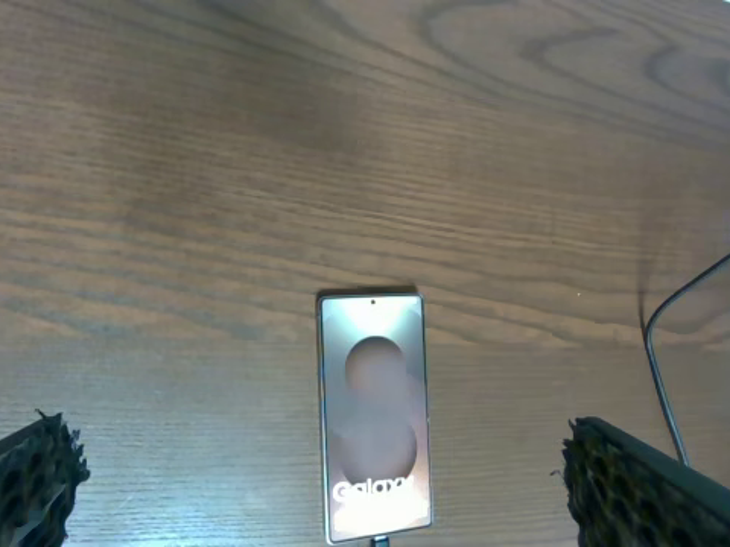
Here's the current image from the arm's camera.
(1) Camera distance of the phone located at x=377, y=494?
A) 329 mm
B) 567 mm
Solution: A)
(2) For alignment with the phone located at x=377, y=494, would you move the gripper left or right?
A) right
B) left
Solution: A)
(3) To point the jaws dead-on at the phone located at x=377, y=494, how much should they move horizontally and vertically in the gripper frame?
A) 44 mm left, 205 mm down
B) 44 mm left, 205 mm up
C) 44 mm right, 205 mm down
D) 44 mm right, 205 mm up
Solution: C)
